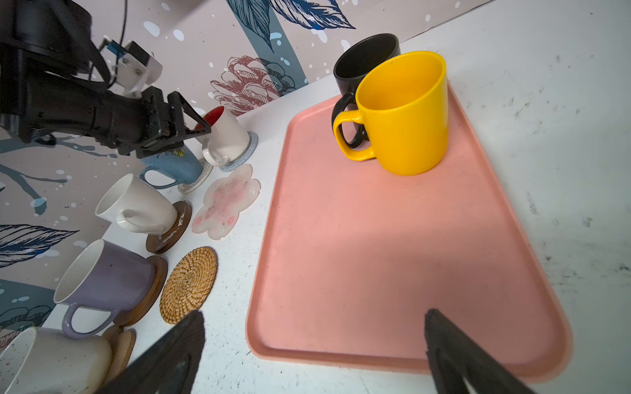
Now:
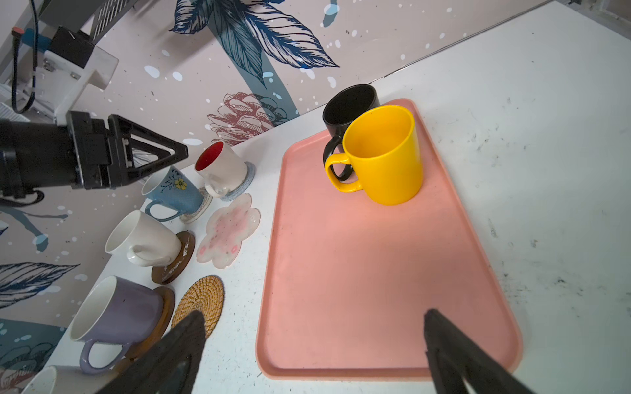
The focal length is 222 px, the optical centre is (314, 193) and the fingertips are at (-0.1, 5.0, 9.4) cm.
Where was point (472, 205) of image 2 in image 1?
[508, 177]
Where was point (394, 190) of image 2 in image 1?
[412, 156]
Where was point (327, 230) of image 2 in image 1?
[331, 202]
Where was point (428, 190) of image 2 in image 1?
[452, 160]
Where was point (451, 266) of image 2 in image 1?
[478, 245]
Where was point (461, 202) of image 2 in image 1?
[494, 173]
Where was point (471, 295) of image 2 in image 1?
[503, 279]
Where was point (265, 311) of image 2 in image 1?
[259, 286]
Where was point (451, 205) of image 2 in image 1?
[481, 176]
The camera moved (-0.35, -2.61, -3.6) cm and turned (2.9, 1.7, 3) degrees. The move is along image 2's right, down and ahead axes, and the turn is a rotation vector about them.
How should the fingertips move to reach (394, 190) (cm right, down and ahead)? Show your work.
Same point in image 1: (412, 156)
Lens distortion: small, but non-square pixels can throw off triangulation
Depth: about 27.0 cm
Right of the camera = (x - centre x) * depth / focal length = (394 - 314) * 27.0 / 222 = 9.7 cm
Down from the camera = (y - centre y) * depth / focal length = (190 - 193) * 27.0 / 222 = -0.4 cm
From the fingertips = (right, down, depth) - fingertips = (9.7, -0.4, 27.0) - (-0.1, 5.0, 9.4) = (9.8, -5.4, 17.6) cm
Between the fingers? no
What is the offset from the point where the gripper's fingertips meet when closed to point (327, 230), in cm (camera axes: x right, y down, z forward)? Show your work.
Same point in image 1: (331, 202)
Lens distortion: small, but non-square pixels can throw off triangulation
Depth: about 33.2 cm
Right of the camera: about 1.9 cm
Down from the camera: about 5.2 cm
From the fingertips = (right, down, depth) - fingertips = (1.9, 5.2, 33.2) - (-0.1, 5.0, 9.4) = (2.0, 0.2, 23.8) cm
Between the fingers? no
